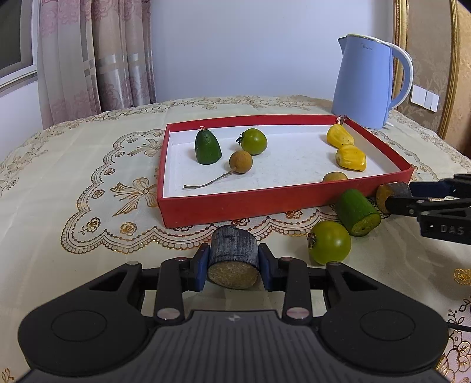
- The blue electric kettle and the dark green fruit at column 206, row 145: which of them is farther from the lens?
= blue electric kettle
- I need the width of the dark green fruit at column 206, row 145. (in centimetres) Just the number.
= 3.0
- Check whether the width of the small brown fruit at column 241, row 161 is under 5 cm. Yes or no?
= Yes
